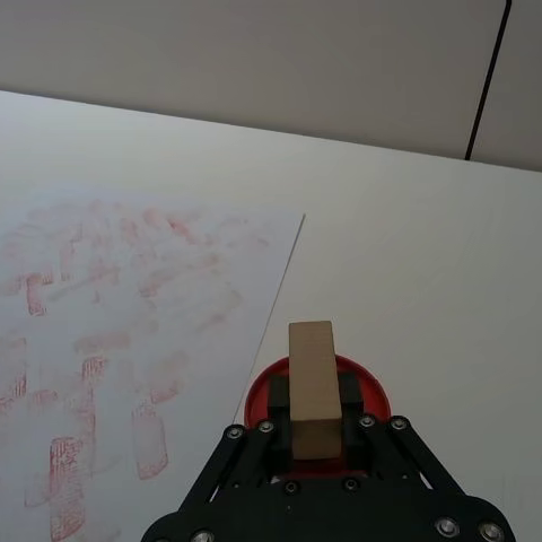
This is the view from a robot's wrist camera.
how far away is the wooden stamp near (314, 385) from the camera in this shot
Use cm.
16.2 cm.

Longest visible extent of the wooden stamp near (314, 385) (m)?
0.052 m.

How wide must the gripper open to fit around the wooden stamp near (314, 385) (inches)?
0.7 in.

